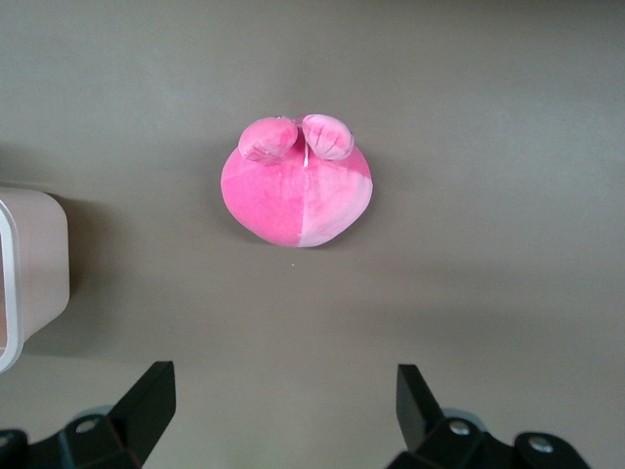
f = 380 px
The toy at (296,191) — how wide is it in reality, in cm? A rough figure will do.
19 cm or so.
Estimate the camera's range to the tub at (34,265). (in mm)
That's 460 mm.
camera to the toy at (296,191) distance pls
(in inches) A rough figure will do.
The camera is 16 in from the toy at (296,191).
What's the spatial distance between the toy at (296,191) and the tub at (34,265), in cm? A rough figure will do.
Straight line: 34 cm.
